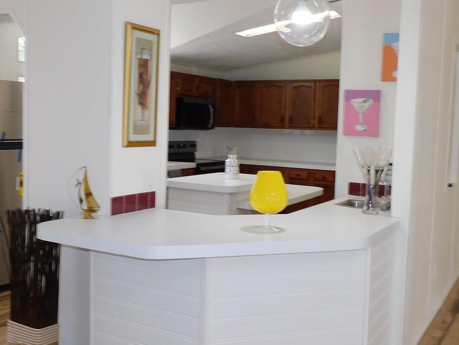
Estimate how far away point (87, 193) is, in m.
2.818
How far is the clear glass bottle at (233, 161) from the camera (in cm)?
517.2
